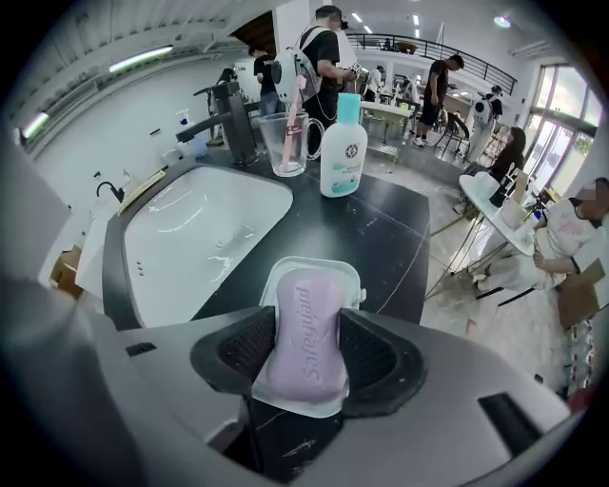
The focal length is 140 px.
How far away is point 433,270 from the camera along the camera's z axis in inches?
30.44

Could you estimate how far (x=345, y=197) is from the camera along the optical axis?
0.266m

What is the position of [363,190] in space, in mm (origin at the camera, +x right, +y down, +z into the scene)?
(117, -100, 276)

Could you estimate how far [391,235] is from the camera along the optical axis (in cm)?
20.8

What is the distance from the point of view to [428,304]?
2.153ft

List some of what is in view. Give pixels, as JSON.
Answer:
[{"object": "lotion bottle", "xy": [343, 147]}, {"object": "dark faucet", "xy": [228, 118]}, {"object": "white dish", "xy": [352, 284]}, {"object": "glass", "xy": [289, 144]}]

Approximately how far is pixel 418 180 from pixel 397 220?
1874 mm

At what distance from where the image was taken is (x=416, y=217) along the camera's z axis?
0.743 ft

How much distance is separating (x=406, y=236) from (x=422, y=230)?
4.0 cm

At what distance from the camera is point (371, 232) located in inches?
8.44

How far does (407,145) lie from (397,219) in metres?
2.459

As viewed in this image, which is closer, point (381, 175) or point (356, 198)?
point (356, 198)

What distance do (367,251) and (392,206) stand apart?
11.8 centimetres

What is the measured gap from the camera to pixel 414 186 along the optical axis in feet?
4.542

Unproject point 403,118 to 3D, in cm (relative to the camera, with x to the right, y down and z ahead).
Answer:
(110.4, -138.2, 116.5)

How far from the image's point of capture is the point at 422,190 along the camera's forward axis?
52.32 inches
